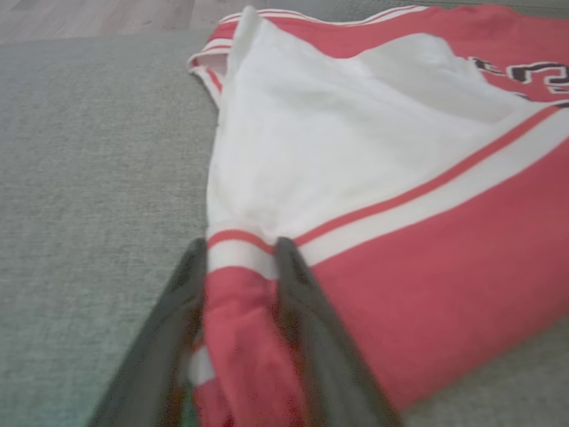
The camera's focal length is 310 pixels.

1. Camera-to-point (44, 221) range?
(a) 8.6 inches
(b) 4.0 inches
b
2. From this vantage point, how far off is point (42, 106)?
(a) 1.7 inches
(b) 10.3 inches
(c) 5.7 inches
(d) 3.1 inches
c
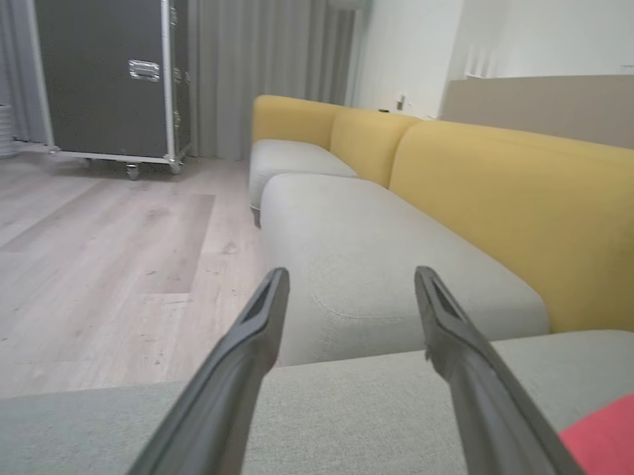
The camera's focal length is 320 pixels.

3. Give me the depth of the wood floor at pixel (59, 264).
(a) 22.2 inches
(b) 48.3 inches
b
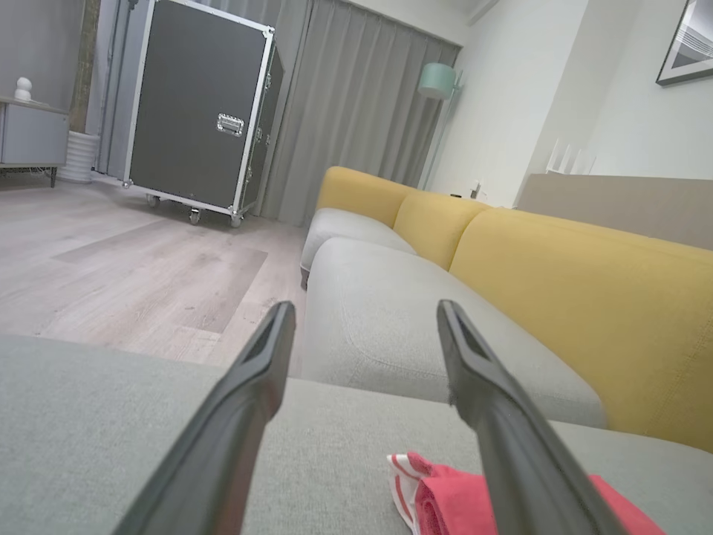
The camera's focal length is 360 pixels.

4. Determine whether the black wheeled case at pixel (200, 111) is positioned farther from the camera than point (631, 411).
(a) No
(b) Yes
b
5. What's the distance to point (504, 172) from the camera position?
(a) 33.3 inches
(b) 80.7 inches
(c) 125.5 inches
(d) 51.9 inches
b
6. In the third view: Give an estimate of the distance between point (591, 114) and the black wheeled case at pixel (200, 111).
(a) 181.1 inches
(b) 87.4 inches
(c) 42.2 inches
b
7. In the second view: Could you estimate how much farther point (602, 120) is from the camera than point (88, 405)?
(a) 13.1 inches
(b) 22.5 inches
b
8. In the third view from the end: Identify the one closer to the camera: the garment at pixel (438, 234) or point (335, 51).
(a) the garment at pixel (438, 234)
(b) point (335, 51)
a
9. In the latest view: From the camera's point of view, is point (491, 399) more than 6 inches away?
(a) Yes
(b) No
b
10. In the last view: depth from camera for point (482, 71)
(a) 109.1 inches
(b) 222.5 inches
a
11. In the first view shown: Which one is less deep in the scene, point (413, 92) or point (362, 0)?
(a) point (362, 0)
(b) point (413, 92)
b
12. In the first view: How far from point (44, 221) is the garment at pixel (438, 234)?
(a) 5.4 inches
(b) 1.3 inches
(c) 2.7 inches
a
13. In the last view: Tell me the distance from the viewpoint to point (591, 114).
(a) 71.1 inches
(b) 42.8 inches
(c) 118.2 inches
a
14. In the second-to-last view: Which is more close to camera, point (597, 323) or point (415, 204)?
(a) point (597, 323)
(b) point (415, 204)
a
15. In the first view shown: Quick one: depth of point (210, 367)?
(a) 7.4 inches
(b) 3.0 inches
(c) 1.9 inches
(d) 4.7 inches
b
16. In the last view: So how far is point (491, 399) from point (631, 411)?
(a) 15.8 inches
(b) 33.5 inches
b
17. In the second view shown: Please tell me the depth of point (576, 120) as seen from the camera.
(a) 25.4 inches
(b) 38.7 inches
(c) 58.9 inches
b
